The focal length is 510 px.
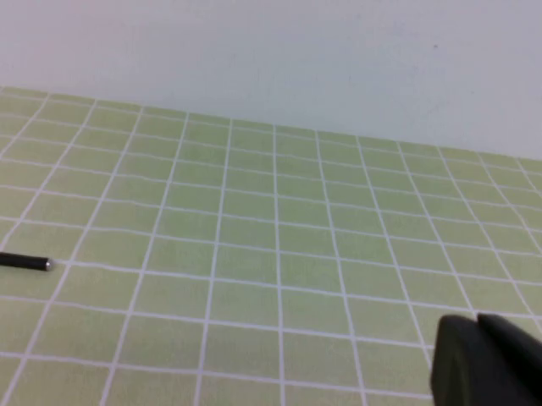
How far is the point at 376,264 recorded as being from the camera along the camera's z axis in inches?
15.65

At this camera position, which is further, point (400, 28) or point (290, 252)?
point (400, 28)

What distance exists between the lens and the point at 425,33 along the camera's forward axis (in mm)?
506

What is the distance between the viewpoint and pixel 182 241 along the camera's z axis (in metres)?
0.38

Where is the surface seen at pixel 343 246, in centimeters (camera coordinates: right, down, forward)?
(6.4, 3.0, 40.9)

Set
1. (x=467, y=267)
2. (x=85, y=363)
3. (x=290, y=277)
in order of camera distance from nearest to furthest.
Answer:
(x=85, y=363) → (x=290, y=277) → (x=467, y=267)

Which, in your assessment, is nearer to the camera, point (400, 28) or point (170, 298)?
point (170, 298)

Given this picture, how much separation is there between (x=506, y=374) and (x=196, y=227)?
322 millimetres

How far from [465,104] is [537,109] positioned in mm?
80

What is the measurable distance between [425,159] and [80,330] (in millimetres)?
402

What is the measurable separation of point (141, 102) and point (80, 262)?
0.26 meters

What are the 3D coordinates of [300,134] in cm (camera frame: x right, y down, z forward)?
(4.0, -8.2, 55.6)

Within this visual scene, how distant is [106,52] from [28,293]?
29.4cm

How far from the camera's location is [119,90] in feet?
1.78

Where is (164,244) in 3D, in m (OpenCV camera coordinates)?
(-0.073, 0.026, 0.374)

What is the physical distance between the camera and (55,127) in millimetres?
485

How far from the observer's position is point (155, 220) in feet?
1.30

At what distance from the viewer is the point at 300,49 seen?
516mm

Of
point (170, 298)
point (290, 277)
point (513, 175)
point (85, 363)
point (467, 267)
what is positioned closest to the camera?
point (85, 363)

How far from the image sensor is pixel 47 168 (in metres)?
0.43

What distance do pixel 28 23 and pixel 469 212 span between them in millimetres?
462

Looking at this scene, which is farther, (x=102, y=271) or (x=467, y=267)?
(x=467, y=267)

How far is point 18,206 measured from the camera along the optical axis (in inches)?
15.01
